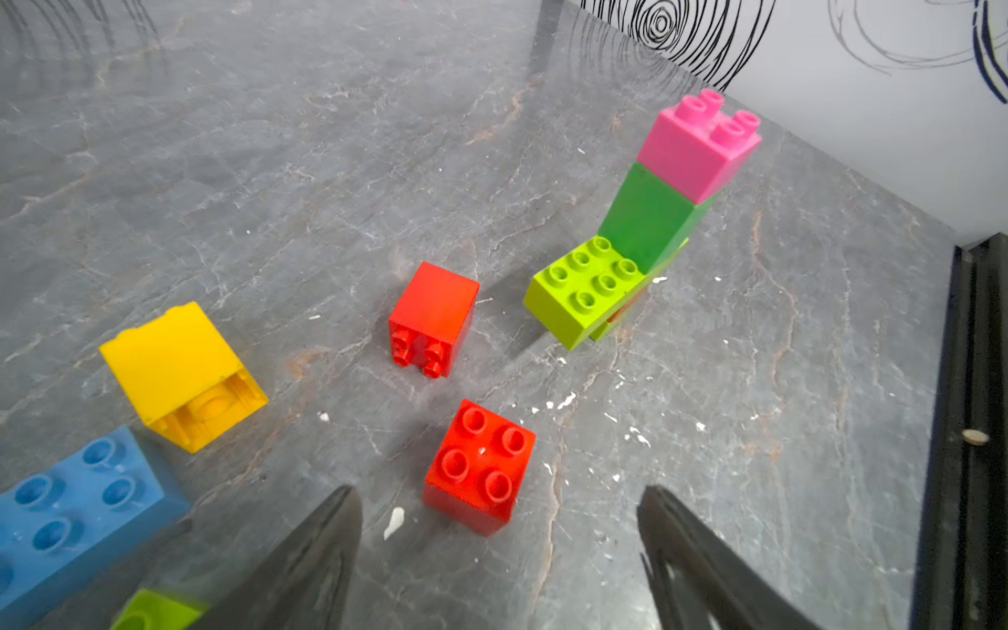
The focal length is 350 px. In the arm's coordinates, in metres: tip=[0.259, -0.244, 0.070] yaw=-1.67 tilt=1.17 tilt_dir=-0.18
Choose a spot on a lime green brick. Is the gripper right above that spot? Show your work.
Lime green brick: at (586, 290)
Going straight down, the gripper lands at: (469, 555)
Offset right in the picture ≈ 0.039 m
Offset up in the picture ≈ 0.087 m
Picture right, in the arm's axes = (cos(yaw), sin(yaw)) = (cos(-1.67), sin(-1.67)) = (-0.099, -0.995)
Picture up, in the arm's axes = (-sin(yaw), cos(yaw)) = (0.995, -0.099)
Move = offset right × picture right + offset up × picture up = 0.039 × (-0.099, -0.995) + 0.087 × (0.995, -0.099) = (0.083, -0.047) m
Goal = tip + move = (0.259, -0.244) + (0.083, -0.047) = (0.342, -0.291) m
Length of the move = √(0.083² + (-0.047)²) = 0.095 m
Lined up (within 0.02 m)? 0.095 ≥ 0.02, so no
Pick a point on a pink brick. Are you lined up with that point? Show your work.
Pink brick: at (702, 145)
Going straight down, the gripper lands at: (469, 555)
Offset right in the picture ≈ 0.062 m
Offset up in the picture ≈ 0.106 m
Picture right, in the arm's axes = (cos(yaw), sin(yaw)) = (cos(-1.67), sin(-1.67)) = (-0.099, -0.995)
Picture up, in the arm's axes = (-sin(yaw), cos(yaw)) = (0.995, -0.099)
Move = offset right × picture right + offset up × picture up = 0.062 × (-0.099, -0.995) + 0.106 × (0.995, -0.099) = (0.099, -0.072) m
Goal = tip + move = (0.259, -0.244) + (0.099, -0.072) = (0.358, -0.316) m
Length of the move = √(0.099² + (-0.072)²) = 0.122 m
Lined up (within 0.02 m)? 0.122 ≥ 0.02, so no
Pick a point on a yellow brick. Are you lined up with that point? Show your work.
Yellow brick: at (182, 376)
Going straight down, the gripper lands at: (469, 555)
Offset right in the picture ≈ -0.113 m
Offset up in the picture ≈ 0.044 m
Picture right, in the arm's axes = (cos(yaw), sin(yaw)) = (cos(-1.67), sin(-1.67)) = (-0.099, -0.995)
Picture up, in the arm's axes = (-sin(yaw), cos(yaw)) = (0.995, -0.099)
Move = offset right × picture right + offset up × picture up = -0.113 × (-0.099, -0.995) + 0.044 × (0.995, -0.099) = (0.055, 0.108) m
Goal = tip + move = (0.259, -0.244) + (0.055, 0.108) = (0.314, -0.136) m
Length of the move = √(0.055² + 0.108²) = 0.121 m
Lined up (within 0.02 m)? 0.121 ≥ 0.02, so no
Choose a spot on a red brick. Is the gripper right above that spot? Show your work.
Red brick: at (479, 465)
Going straight down, the gripper lands at: (469, 555)
Offset right in the picture ≈ -0.003 m
Offset up in the picture ≈ 0.021 m
Picture right, in the arm's axes = (cos(yaw), sin(yaw)) = (cos(-1.67), sin(-1.67)) = (-0.099, -0.995)
Picture up, in the arm's axes = (-sin(yaw), cos(yaw)) = (0.995, -0.099)
Move = offset right × picture right + offset up × picture up = -0.003 × (-0.099, -0.995) + 0.021 × (0.995, -0.099) = (0.021, 0.001) m
Goal = tip + move = (0.259, -0.244) + (0.021, 0.001) = (0.280, -0.243) m
Length of the move = √(0.021² + 0.001²) = 0.021 m
Lined up (within 0.02 m)? 0.021 ≥ 0.02, so no
